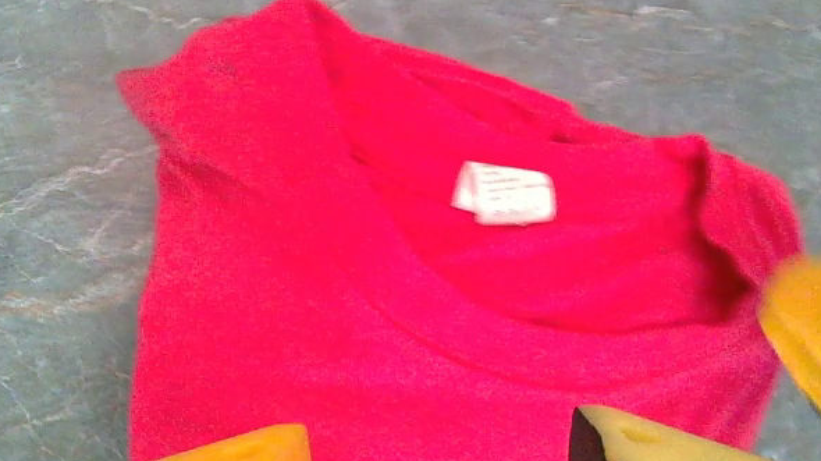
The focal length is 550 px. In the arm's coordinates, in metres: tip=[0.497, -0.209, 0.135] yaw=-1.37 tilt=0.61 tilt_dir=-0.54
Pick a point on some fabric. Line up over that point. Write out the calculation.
Fabric: pixel (411, 360)
Where the gripper would land: (333, 350)
Offset right in the picture: about 0.024 m
Offset up in the picture: about -0.005 m
Picture right, in the arm's axes = (cos(yaw), sin(yaw)) = (cos(-1.37), sin(-1.37)) = (0.199, -0.980)
Picture up, in the arm's axes = (-sin(yaw), cos(yaw)) = (0.980, 0.199)
Move = offset right * picture right + offset up * picture up = 0.024 * (0.199, -0.980) + (-0.005) * (0.980, 0.199) = (0.000, -0.025) m
Target = tip + move = (0.497, -0.209) + (0.000, -0.025) = (0.497, -0.234) m
Length of the move = sqrt(0.000^2 + (-0.025)^2) = 0.025 m
Already lined up (within 0.02 m)? 0.025 >= 0.02, so no
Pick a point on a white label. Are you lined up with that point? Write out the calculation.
White label: pixel (505, 194)
Where the gripper would land: (333, 350)
Offset right in the picture: about 0.053 m
Offset up in the picture: about 0.045 m
Picture right, in the arm's axes = (cos(yaw), sin(yaw)) = (cos(-1.37), sin(-1.37)) = (0.199, -0.980)
Picture up, in the arm's axes = (-sin(yaw), cos(yaw)) = (0.980, 0.199)
Move = offset right * picture right + offset up * picture up = 0.053 * (0.199, -0.980) + 0.045 * (0.980, 0.199) = (0.055, -0.043) m
Target = tip + move = (0.497, -0.209) + (0.055, -0.043) = (0.552, -0.252) m
Length of the move = sqrt(0.055^2 + (-0.043)^2) = 0.070 m
Lined up (within 0.02 m)? 0.070 >= 0.02, so no
